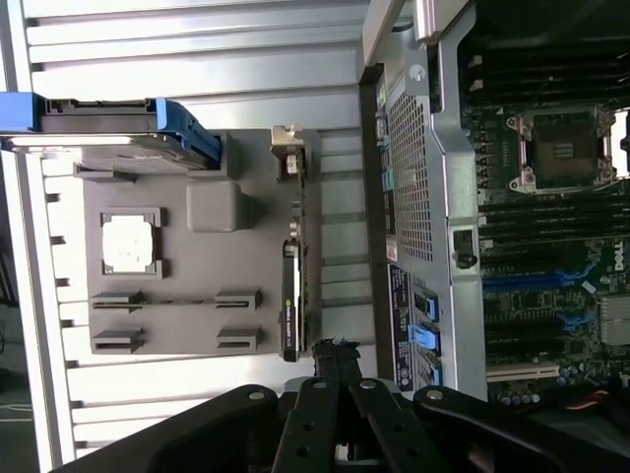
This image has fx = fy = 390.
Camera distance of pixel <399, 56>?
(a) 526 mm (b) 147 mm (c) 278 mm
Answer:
(c)
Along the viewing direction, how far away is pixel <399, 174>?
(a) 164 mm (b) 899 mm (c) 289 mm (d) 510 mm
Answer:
(c)
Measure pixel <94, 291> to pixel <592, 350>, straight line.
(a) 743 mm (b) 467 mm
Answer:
(b)
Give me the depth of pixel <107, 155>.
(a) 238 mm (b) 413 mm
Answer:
(a)
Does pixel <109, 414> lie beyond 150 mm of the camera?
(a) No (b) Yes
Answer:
(b)
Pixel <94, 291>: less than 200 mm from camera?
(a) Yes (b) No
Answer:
(b)
